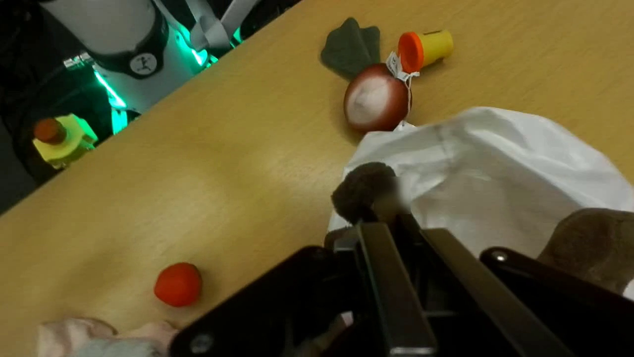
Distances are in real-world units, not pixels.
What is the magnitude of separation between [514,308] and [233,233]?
0.372 meters

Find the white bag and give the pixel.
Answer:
(529, 153)

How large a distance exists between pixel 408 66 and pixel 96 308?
474 millimetres

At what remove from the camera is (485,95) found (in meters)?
0.470

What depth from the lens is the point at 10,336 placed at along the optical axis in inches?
15.90

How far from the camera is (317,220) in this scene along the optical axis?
0.427m

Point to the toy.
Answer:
(364, 191)

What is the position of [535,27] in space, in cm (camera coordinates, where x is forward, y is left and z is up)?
(50.0, -29.7, 21.0)

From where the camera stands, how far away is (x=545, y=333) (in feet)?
0.251

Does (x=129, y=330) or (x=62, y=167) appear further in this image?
(x=62, y=167)

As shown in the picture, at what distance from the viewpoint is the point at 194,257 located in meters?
0.421

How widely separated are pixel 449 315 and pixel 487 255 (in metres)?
0.037

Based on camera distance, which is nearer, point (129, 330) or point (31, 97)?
point (129, 330)

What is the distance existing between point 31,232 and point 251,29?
43.3 cm

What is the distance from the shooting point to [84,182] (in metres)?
0.460

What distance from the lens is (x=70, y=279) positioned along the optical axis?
0.420m

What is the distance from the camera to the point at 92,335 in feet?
1.260

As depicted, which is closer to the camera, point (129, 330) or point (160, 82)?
point (129, 330)

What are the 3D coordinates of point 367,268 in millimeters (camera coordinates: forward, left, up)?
(106, -14, -26)
